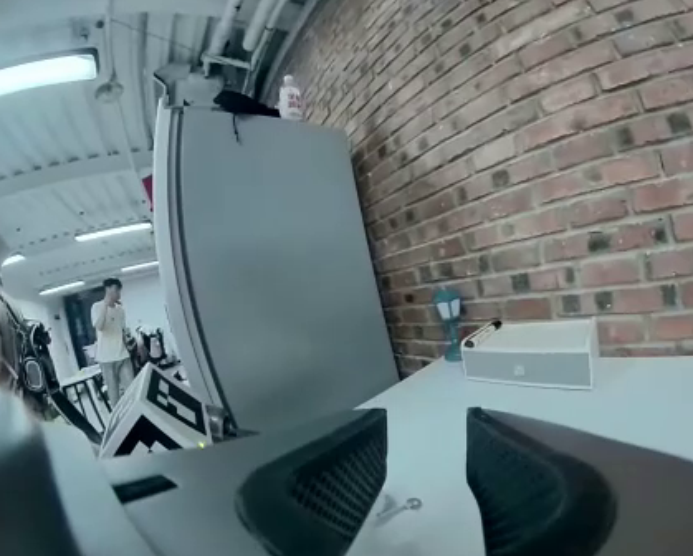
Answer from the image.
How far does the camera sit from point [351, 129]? About 875 millimeters.
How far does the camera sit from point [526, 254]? About 423 millimeters.
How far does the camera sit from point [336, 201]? About 746 millimeters.
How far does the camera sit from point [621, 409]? About 172 millimeters.
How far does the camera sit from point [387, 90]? About 686 millimeters.
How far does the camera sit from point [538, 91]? About 331 millimeters.
